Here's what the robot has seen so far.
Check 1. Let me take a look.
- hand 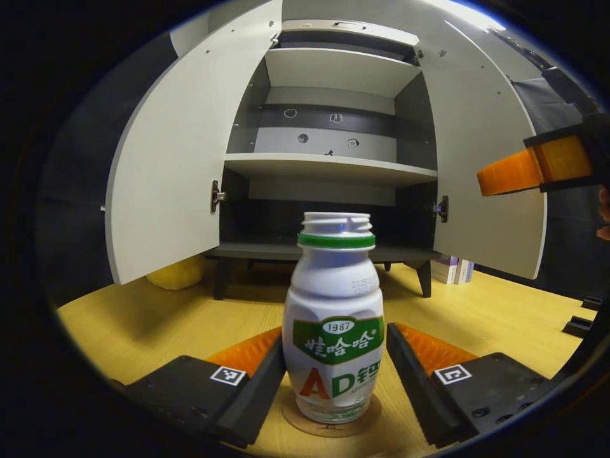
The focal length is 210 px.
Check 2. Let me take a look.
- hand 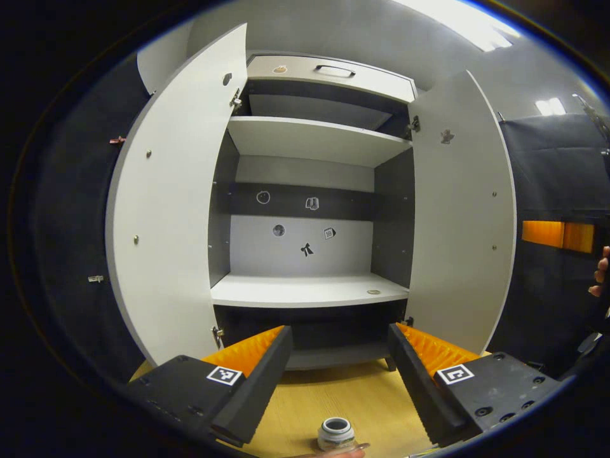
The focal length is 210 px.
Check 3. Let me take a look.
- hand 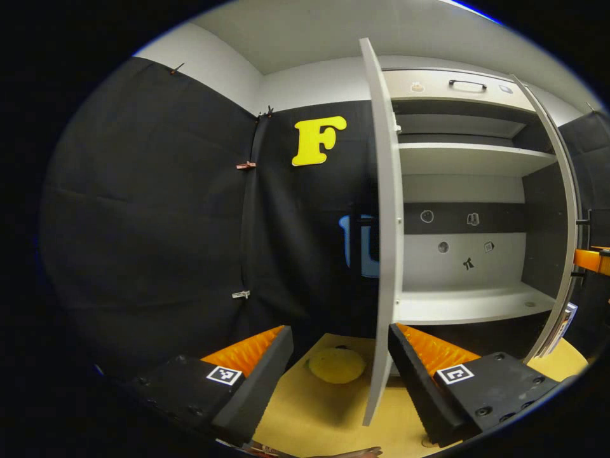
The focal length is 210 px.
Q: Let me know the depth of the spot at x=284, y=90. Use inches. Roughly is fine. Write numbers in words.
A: Forty-four inches.
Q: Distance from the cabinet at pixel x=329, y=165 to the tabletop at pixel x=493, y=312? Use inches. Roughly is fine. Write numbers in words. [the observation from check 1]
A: Twenty-one inches.
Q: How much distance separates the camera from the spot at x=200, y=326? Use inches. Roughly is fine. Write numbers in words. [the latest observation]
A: Twenty-eight inches.
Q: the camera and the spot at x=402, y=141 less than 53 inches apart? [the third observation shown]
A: Yes.
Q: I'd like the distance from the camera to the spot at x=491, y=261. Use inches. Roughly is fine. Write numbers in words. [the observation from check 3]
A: Nineteen inches.
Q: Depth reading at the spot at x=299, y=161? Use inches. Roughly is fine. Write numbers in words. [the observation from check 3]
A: Forty inches.
